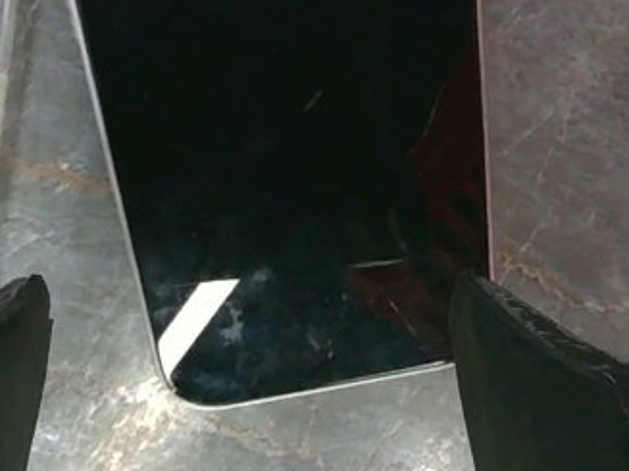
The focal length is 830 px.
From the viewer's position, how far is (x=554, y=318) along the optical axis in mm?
186

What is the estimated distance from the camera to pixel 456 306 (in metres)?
0.155

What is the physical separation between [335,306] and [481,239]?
0.033 meters

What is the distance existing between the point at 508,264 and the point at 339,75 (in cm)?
5.7

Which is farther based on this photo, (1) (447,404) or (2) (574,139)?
(1) (447,404)

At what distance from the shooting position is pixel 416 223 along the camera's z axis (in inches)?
6.62

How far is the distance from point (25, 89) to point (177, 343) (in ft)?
0.190

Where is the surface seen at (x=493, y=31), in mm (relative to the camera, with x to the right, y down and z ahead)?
(34, -39, 160)

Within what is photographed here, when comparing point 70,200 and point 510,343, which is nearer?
point 510,343

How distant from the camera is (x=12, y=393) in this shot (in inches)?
4.88

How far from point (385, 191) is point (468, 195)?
1.7cm

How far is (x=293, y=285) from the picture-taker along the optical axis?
0.551 feet

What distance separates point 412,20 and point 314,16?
18 millimetres

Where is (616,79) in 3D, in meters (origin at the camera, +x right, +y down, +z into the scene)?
(0.060, -0.031, 0.167)

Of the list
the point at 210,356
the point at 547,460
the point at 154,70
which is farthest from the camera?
the point at 210,356

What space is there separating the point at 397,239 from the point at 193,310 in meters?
0.043

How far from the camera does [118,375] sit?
17.5 centimetres

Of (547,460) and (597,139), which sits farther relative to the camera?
(597,139)

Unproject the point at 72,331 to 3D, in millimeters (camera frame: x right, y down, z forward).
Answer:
(-50, 20, 170)

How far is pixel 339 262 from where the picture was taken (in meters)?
0.168

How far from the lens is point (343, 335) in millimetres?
174

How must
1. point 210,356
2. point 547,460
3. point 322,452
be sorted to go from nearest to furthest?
point 547,460, point 210,356, point 322,452

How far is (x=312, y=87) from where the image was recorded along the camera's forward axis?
15.4 centimetres
